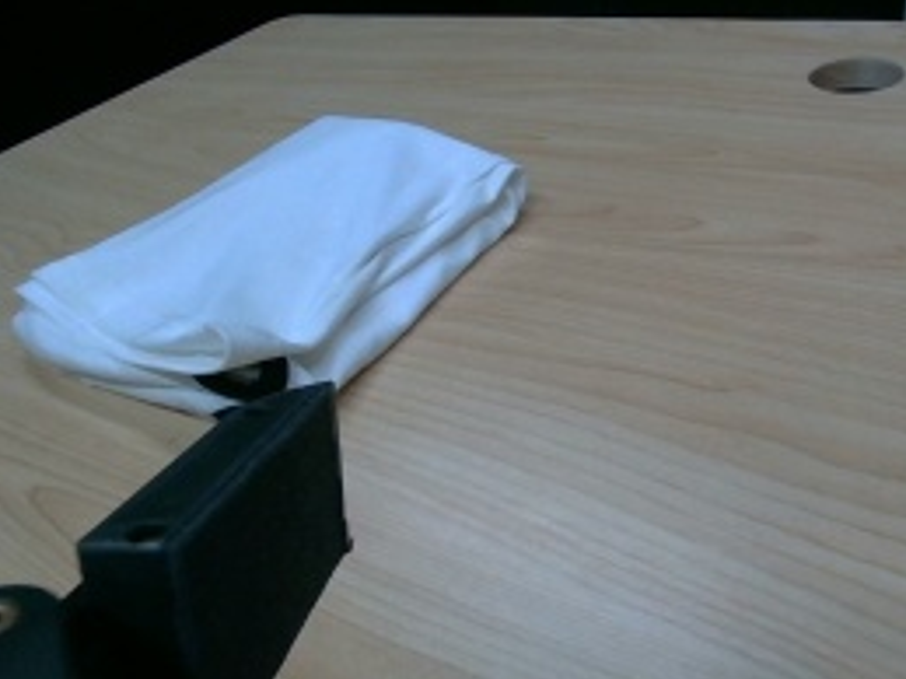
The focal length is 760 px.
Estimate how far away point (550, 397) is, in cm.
25.9
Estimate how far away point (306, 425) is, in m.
0.086
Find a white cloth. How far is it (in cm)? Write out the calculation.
Pixel: (295, 264)
Endpoints: (93, 380), (506, 157)
Apparent span = √((506 - 93)² + (380 - 157)²) = 469 px
Real span ≈ 19.1 cm
Distance from the camera = focal length × real span / apparent span = 760 × 19.1 / 469 = 31.0 cm
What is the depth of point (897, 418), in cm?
22.7
